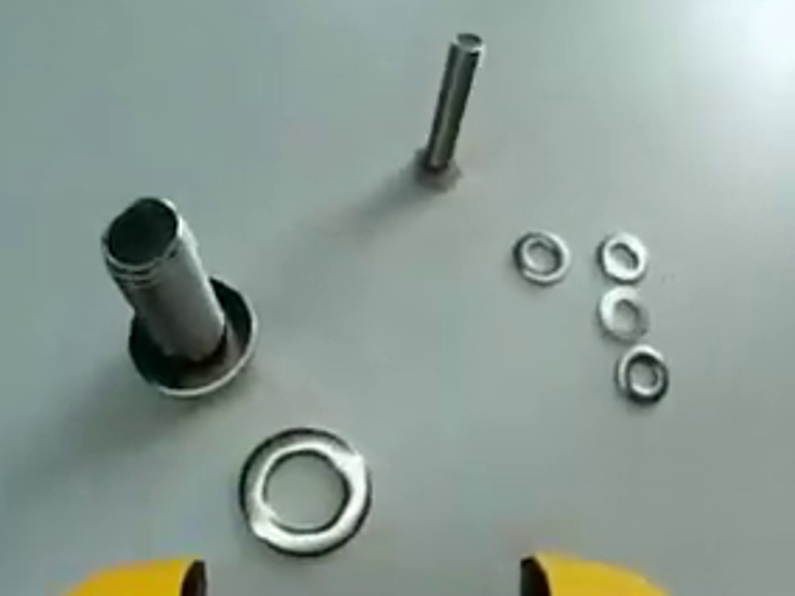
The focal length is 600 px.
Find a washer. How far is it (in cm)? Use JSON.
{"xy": [303, 443], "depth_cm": 16.2}
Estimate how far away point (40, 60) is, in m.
0.227
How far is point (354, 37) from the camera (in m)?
0.235
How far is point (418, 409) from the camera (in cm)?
16.9
